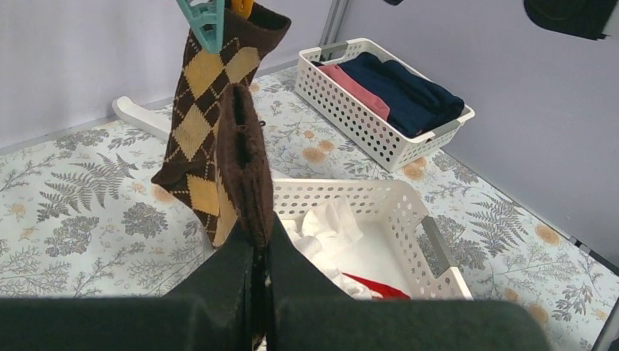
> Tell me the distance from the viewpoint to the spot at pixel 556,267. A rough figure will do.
71 cm
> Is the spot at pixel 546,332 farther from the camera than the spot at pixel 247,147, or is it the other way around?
the spot at pixel 546,332
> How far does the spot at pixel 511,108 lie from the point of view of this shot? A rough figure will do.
83 cm
